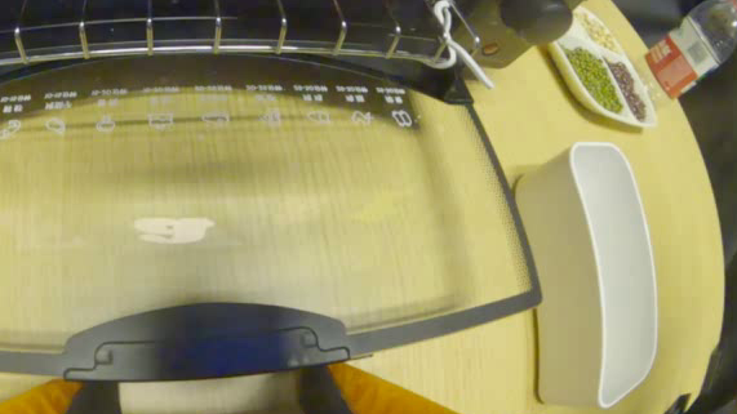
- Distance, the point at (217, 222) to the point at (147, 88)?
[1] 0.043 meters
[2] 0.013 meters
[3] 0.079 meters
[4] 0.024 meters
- 3
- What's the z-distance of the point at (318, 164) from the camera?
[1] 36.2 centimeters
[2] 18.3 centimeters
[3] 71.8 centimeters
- 2
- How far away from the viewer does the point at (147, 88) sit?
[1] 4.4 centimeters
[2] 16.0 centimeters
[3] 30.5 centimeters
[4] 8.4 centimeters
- 2
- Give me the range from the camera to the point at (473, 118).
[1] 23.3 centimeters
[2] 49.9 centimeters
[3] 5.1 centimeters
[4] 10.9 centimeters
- 1
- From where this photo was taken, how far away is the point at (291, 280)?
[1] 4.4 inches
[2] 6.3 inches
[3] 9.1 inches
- 2
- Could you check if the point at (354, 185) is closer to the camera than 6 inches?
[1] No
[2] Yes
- 1
